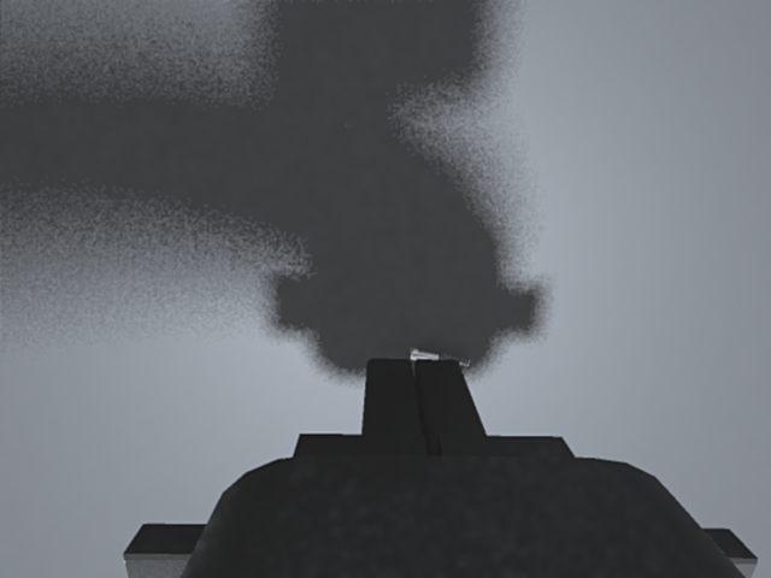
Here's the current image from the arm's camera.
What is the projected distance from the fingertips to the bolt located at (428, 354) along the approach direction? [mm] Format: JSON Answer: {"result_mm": 22}
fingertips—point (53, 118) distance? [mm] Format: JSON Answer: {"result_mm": 135}
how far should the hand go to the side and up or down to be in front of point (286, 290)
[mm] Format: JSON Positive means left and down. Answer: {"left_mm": 42, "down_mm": -23}
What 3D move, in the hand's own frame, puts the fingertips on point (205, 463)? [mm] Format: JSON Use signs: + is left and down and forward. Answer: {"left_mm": 81, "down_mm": 50, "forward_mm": 25}
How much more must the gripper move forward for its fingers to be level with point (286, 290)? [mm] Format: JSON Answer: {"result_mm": 25}
